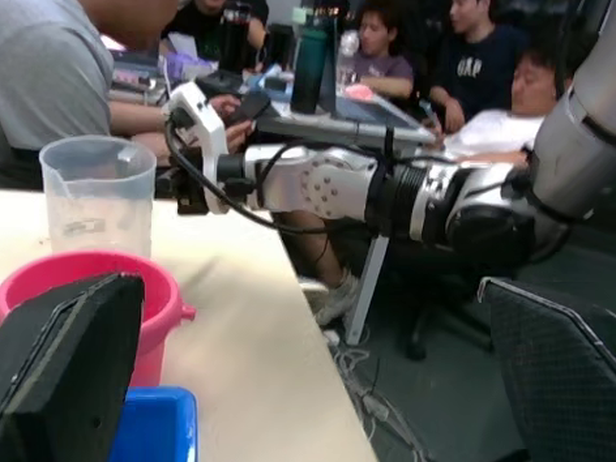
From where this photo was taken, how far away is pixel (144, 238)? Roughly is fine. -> Close to 0.49 m.
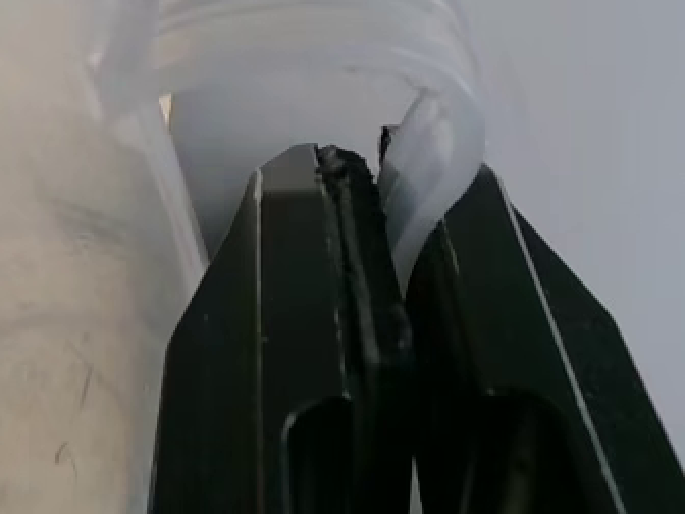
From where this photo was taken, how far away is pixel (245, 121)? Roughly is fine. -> Close to 0.09 m.
